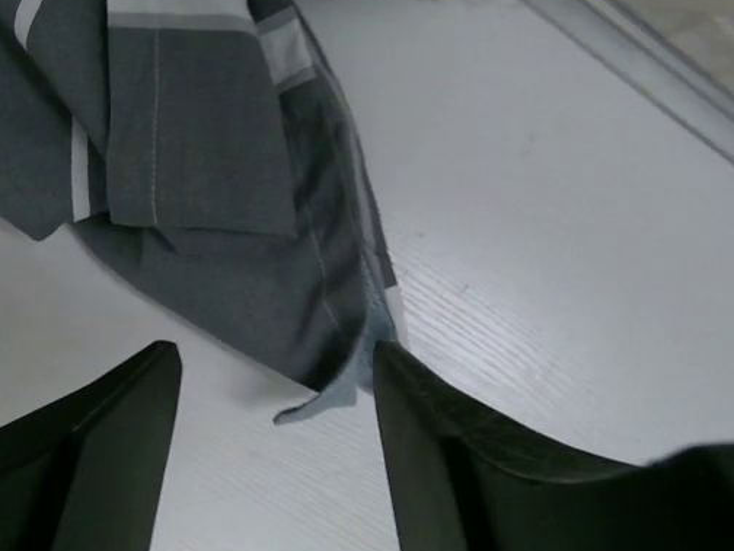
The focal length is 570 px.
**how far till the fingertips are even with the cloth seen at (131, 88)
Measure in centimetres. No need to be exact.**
12

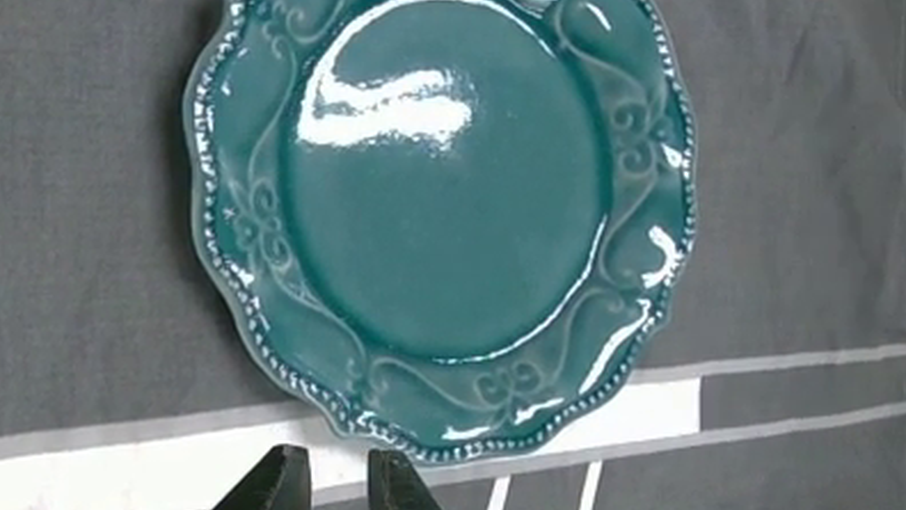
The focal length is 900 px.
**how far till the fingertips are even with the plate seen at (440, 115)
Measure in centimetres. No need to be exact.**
19

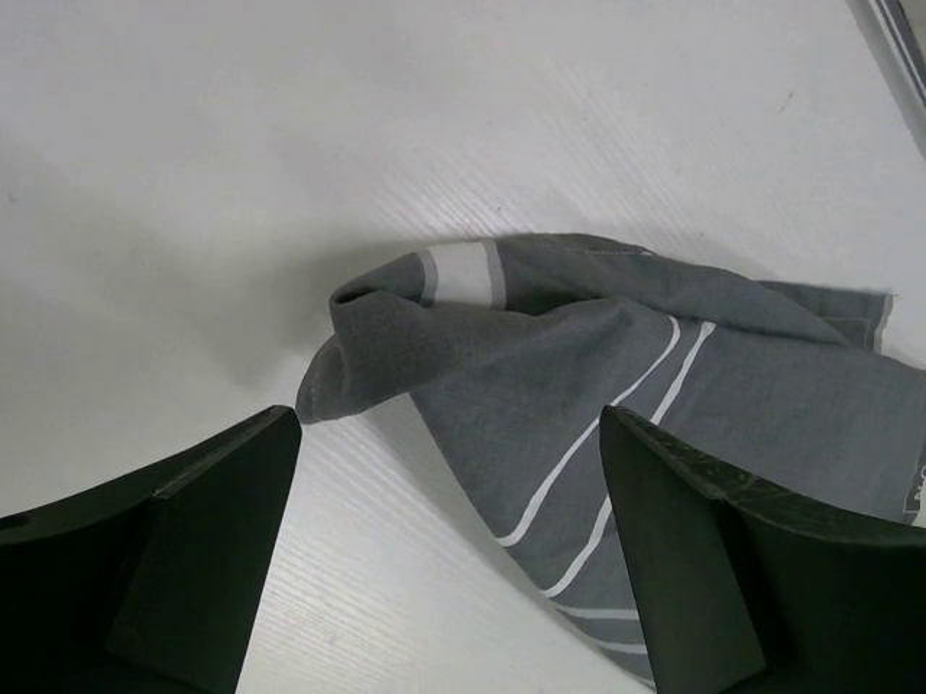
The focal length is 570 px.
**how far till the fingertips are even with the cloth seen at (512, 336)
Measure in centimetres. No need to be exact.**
5

